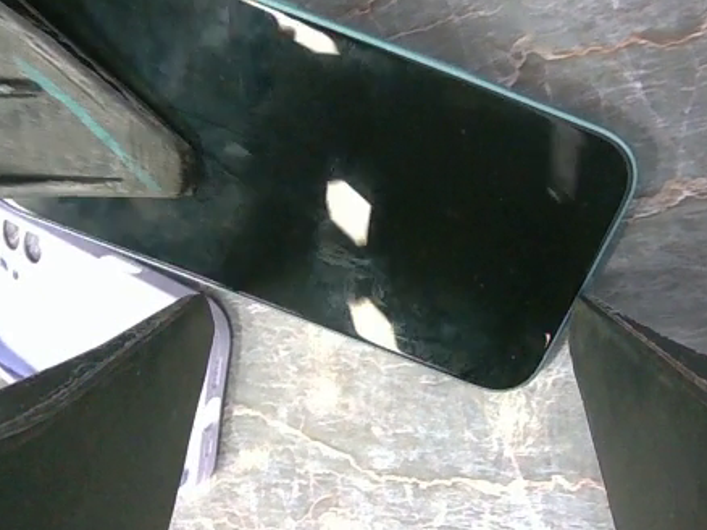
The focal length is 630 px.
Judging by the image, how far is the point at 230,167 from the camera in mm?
149

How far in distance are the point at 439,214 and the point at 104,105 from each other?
79mm

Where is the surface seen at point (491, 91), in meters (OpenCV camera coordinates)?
(0.029, -0.037, 0.130)

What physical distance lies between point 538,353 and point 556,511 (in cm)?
4.6

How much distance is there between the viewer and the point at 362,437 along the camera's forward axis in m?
0.198

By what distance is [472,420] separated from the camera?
17.5 centimetres

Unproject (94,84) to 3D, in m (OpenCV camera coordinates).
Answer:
(-0.057, -0.040, 0.140)

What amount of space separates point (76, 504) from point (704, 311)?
0.414 ft

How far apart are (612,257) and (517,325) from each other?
2.8 cm

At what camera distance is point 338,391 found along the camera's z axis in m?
0.200

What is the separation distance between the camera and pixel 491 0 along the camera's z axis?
14.9cm

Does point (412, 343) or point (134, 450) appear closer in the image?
point (134, 450)

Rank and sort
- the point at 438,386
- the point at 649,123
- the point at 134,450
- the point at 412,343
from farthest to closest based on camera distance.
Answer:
the point at 438,386
the point at 412,343
the point at 649,123
the point at 134,450

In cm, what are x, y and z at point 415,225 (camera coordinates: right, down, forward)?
(1.5, -0.9, 14.6)

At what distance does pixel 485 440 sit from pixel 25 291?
218mm

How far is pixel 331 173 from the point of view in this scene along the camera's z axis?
14.4 centimetres

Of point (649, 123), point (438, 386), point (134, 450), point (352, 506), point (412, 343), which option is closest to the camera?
point (134, 450)

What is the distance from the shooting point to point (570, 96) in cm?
14.3

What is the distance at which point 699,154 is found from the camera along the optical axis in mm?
130

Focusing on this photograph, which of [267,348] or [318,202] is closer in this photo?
[318,202]

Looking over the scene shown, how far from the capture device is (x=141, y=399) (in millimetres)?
112

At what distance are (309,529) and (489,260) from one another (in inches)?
4.90
